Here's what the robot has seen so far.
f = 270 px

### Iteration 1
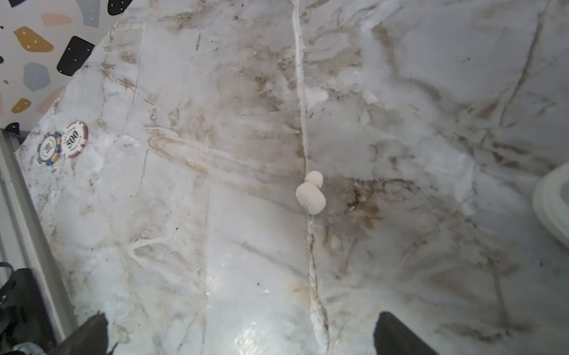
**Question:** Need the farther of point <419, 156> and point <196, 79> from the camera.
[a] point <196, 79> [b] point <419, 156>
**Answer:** [a]

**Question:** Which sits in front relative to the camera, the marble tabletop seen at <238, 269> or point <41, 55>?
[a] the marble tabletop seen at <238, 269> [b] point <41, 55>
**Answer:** [a]

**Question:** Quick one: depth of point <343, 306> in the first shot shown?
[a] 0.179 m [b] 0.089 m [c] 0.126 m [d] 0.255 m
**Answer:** [a]

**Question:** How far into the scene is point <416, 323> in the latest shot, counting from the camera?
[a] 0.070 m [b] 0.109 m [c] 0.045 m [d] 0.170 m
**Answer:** [d]


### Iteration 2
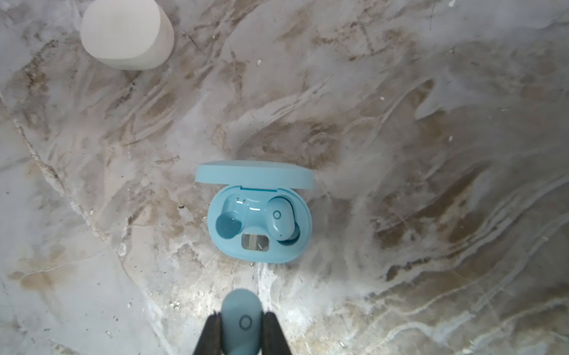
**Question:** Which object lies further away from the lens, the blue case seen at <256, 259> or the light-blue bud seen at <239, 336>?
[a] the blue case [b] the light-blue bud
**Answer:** [a]

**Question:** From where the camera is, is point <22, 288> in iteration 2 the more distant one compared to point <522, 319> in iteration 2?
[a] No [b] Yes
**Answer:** [b]

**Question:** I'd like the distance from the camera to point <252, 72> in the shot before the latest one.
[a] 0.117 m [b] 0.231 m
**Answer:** [b]

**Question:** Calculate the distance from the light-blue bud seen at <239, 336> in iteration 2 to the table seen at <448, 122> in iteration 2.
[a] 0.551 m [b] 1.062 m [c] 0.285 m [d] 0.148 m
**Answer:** [d]

